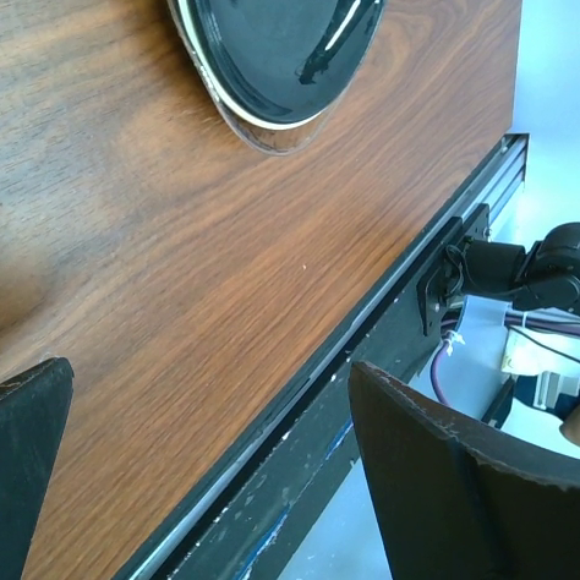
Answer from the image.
**What is the lateral distance, with direction, from the gripper tips to the glossy black plate at pixel 277,48? No need to be exact.**
Right 3cm

**Estimate depth: the glossy black plate at pixel 277,48. No need to be exact.**
Roughly 22cm

